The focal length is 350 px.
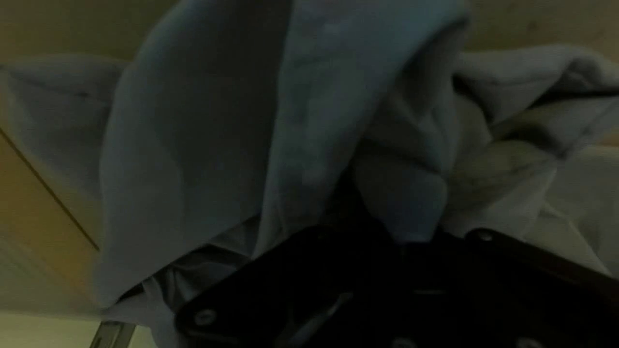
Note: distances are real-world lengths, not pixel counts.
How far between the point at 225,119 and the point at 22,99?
0.08 meters

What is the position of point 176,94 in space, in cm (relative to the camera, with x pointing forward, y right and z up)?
(13.3, -5.1, 3.0)

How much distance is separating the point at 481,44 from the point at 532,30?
0.01 m

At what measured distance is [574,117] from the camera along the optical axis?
4.81 inches

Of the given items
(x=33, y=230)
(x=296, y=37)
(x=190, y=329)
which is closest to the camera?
(x=190, y=329)

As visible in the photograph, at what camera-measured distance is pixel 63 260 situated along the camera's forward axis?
263 millimetres

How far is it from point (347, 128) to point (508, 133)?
0.07 metres

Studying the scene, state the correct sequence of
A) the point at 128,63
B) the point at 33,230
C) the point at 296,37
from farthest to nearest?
the point at 33,230 → the point at 128,63 → the point at 296,37

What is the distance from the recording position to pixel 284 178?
0.12 meters

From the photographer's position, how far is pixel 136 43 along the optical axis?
0.12 m

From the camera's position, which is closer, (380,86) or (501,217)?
(380,86)

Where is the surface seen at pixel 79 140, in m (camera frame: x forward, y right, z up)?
(0.160, -0.105, 0.016)

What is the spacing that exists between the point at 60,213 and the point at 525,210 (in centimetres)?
24.7

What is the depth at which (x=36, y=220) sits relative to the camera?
0.22 metres

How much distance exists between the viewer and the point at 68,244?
0.797ft

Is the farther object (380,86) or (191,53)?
(191,53)

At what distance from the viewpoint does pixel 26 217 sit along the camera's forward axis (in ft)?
0.72

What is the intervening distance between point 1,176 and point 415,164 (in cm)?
21.2

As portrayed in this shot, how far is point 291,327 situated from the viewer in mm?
107

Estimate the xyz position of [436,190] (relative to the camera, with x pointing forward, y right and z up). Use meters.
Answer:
(0.112, 0.039, -0.005)

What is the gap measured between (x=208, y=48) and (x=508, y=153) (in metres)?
0.11

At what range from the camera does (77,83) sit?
13.6 centimetres

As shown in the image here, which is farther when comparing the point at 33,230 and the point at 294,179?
the point at 33,230
